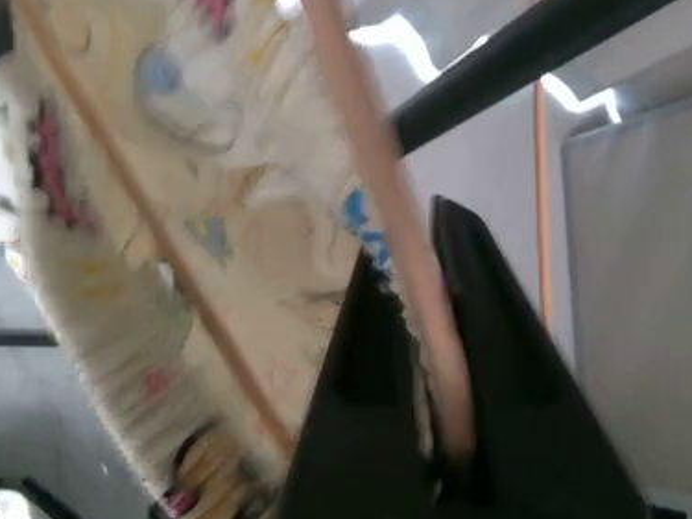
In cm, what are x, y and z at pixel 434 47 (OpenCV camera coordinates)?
(16.2, -38.8, 106.8)

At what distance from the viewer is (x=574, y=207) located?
135.3 cm

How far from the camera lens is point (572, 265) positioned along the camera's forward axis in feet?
4.419

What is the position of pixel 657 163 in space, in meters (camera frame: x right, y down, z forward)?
(0.633, -0.195, 1.172)

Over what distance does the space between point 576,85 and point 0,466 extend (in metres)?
1.297

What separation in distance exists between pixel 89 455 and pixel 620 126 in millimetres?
1202

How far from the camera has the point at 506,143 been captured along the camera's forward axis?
1293 millimetres

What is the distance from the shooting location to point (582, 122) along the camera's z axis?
4.421ft

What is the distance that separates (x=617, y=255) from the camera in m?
1.242

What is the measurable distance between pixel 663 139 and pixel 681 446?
1.947 feet

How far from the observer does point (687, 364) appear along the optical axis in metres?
1.086

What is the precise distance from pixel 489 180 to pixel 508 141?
105mm

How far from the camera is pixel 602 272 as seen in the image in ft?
4.175

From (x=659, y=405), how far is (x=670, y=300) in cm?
20.4

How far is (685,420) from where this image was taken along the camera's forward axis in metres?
1.085

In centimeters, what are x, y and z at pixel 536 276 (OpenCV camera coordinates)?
(42.7, 3.6, 132.5)

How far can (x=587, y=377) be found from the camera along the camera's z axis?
1.291 metres

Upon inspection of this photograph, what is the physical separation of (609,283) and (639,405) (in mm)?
253
